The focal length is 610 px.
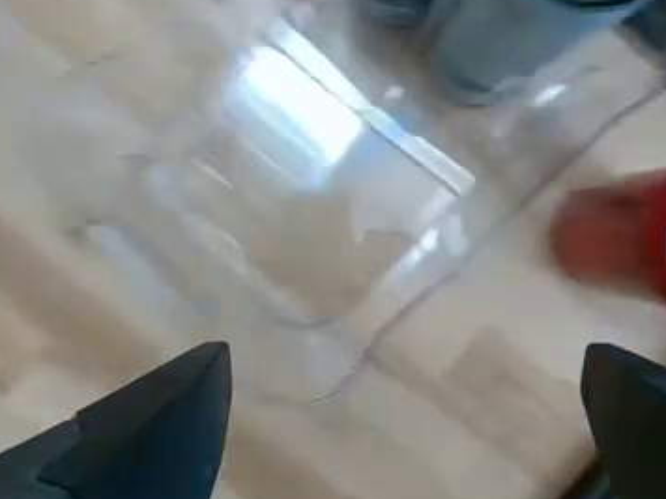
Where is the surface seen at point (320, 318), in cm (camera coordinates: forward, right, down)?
(35.4, -0.7, 4.0)

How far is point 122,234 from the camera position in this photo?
1.144 ft

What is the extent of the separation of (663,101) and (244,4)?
9.66 inches

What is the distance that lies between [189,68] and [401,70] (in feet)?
0.387

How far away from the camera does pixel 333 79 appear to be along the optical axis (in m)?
0.345

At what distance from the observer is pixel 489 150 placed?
349mm

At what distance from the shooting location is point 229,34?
343mm

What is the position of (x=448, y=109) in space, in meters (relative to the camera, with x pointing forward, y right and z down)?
(0.347, 0.065, -0.080)

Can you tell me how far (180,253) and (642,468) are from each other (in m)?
0.297

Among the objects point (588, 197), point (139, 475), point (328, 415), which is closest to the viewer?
point (139, 475)

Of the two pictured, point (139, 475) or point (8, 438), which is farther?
point (8, 438)

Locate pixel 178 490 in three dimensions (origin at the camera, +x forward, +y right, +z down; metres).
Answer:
(0.082, -0.021, 0.033)

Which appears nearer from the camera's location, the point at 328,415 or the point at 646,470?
the point at 646,470

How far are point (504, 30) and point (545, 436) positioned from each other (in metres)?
0.244

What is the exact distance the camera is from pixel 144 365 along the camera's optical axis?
35.4 centimetres

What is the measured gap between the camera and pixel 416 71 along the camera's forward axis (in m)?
0.346

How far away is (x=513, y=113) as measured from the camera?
0.348 m

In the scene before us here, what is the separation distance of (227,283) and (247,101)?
10.3cm

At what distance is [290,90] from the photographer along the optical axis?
1.133 ft

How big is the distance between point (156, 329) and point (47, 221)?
86 millimetres

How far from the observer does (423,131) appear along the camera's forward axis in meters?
0.348

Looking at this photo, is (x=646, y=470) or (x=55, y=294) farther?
(x=55, y=294)

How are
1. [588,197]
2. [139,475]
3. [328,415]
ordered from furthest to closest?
1. [328,415]
2. [588,197]
3. [139,475]
